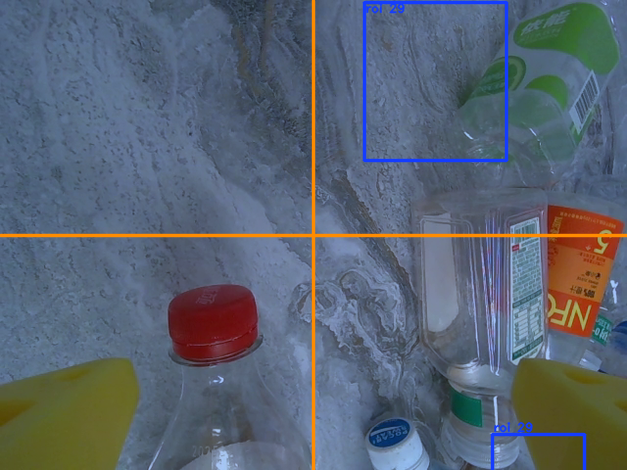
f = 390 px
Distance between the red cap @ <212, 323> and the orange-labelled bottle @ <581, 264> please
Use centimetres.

I get 22.4 cm.

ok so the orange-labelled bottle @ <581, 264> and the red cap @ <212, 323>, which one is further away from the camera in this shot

The orange-labelled bottle, I'd say.

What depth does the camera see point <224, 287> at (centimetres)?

It's roughly 13.9 cm from the lens.

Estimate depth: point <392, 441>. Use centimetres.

20.6 cm or so.

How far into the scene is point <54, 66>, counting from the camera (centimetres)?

Its depth is about 12.9 cm.

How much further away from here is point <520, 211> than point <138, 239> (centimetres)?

I'd say 4.1 cm.

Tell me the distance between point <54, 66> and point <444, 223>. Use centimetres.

I'd say 17.8 cm.

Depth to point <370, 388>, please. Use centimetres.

Close to 22.2 cm.

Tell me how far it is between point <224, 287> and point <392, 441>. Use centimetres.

13.5 cm or so.

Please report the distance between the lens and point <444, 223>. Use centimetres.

Somewhere near 20.0 cm.

